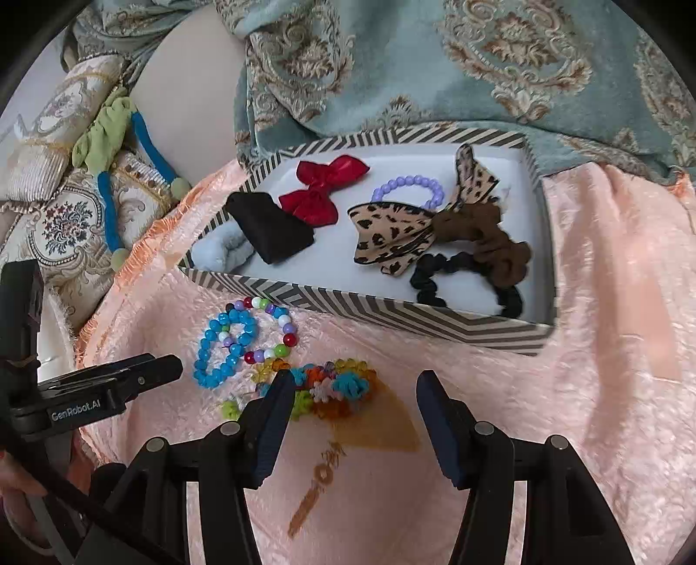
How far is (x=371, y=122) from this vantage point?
0.306 metres

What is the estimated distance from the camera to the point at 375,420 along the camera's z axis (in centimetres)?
13.3

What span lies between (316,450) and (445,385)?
3.09 inches

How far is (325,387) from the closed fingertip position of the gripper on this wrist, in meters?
0.019

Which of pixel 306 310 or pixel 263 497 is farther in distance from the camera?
pixel 306 310

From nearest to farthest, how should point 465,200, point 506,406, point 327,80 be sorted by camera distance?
point 506,406, point 465,200, point 327,80

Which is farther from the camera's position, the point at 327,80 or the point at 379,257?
the point at 327,80

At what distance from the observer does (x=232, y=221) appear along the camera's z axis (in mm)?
247

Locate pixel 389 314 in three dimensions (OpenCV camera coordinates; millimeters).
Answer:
(22, 3, 145)

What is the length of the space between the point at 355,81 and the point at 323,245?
27.3 centimetres

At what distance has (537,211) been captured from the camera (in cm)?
15.2

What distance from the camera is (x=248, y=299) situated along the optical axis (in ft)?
0.684

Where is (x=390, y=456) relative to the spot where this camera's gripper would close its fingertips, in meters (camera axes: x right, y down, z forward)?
(0.019, 0.038, -0.010)

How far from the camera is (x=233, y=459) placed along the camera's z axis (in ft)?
0.213

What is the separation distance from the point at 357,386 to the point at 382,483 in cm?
5.3

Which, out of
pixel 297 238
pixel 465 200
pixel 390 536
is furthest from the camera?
pixel 297 238

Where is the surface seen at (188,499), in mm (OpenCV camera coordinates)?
(-112, 132, 125)

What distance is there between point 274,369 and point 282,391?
66 millimetres

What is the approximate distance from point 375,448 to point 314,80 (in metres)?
0.467

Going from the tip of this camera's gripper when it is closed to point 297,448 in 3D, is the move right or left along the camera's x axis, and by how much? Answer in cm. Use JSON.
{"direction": "left", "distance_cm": 3.1}

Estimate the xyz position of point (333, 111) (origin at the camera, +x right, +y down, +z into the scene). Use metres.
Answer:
(-0.025, -0.300, 0.326)

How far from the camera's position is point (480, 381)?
127mm

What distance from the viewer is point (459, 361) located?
0.452 ft

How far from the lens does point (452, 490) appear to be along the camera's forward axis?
99 mm

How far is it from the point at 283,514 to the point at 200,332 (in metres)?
0.170

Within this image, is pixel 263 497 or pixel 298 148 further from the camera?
pixel 298 148

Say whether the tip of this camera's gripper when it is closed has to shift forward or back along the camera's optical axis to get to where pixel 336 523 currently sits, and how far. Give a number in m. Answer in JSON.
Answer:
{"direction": "back", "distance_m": 0.026}
